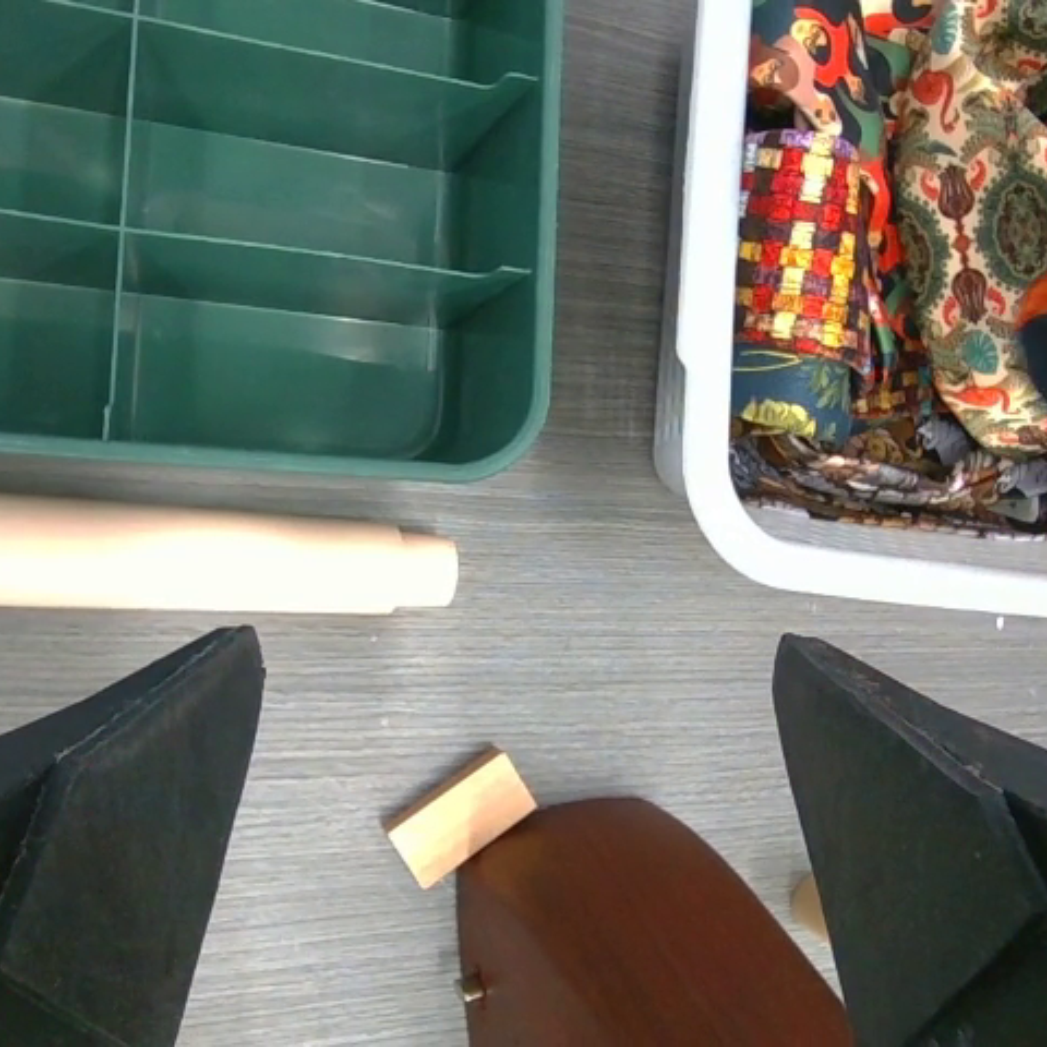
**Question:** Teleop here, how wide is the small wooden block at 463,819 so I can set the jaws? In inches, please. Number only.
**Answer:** 1

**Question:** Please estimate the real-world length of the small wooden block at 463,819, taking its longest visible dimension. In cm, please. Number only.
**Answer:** 5

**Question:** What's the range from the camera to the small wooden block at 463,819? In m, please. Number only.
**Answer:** 0.33

